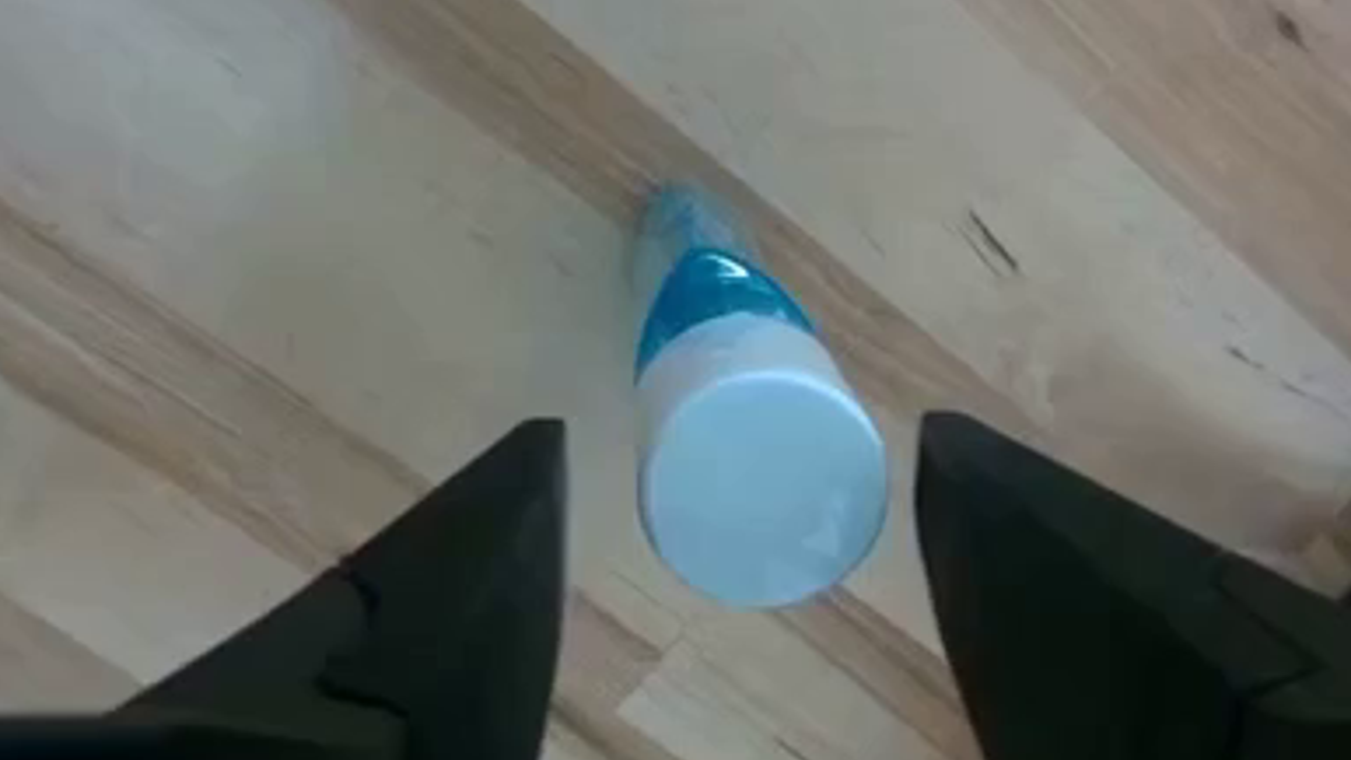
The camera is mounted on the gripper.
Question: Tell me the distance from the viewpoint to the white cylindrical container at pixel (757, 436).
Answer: 9.7 centimeters

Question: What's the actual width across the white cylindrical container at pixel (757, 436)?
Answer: 1.9 centimeters

